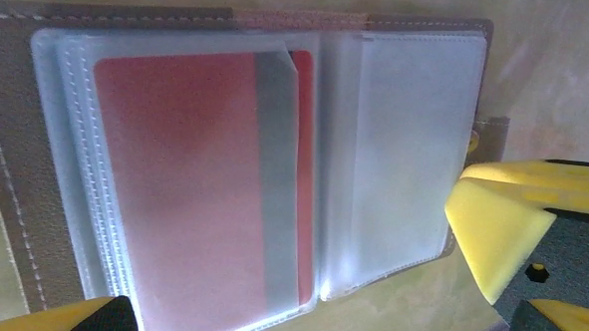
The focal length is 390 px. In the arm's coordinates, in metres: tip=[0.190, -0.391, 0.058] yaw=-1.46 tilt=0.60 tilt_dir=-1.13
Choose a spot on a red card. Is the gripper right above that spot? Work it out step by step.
Red card: at (199, 180)
Spot straight below the gripper: (266, 237)
Error right in the picture ≈ -0.019 m
Error up in the picture ≈ 0.023 m
Picture right, in the arm's axes = (cos(yaw), sin(yaw)) = (cos(-1.46), sin(-1.46)) = (0.111, -0.994)
Picture up, in the arm's axes = (-sin(yaw), cos(yaw)) = (0.994, 0.111)
Move = error right × picture right + error up × picture up = -0.019 × (0.111, -0.994) + 0.023 × (0.994, 0.111) = (0.021, 0.021) m
Target = tip + move = (0.190, -0.391) + (0.021, 0.021) = (0.211, -0.370) m
Distance to move = √(0.021² + 0.021²) = 0.030 m
Lined up (within 0.02 m)? 0.030 ≥ 0.02, so no
